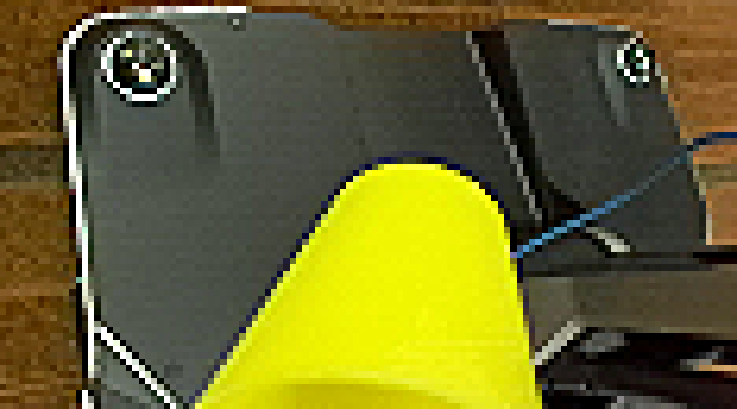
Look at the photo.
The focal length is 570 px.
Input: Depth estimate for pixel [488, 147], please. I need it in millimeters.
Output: roughly 603 millimeters
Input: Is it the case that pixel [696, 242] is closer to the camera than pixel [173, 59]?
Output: no
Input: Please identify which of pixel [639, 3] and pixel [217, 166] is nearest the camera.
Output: pixel [217, 166]
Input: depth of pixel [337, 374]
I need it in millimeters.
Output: roughly 103 millimeters
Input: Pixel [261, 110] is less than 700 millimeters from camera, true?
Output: yes
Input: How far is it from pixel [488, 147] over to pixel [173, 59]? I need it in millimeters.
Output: roughly 317 millimeters
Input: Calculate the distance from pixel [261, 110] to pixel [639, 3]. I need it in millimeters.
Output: roughly 816 millimeters
